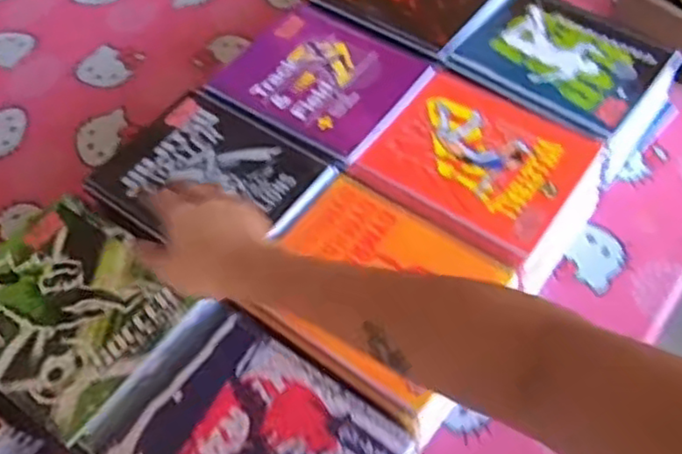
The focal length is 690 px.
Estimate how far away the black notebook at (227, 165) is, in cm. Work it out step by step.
Opposite edges: (88, 176), (335, 174)
Real span ≈ 24.3 cm
Apparent span = √((335 - 88)² + (176 - 174)²) = 247 px
Distance = focal length × real span / apparent span = 690 × 24.3 / 247 = 67.9 cm
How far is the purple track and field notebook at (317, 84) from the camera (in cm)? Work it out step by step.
Opposite edges: (206, 88), (428, 64)
Real span ≈ 23.9 cm
Apparent span = √((428 - 206)² + (88 - 64)²) = 223 px
Distance = focal length × real span / apparent span = 690 × 23.9 / 223 = 74.0 cm
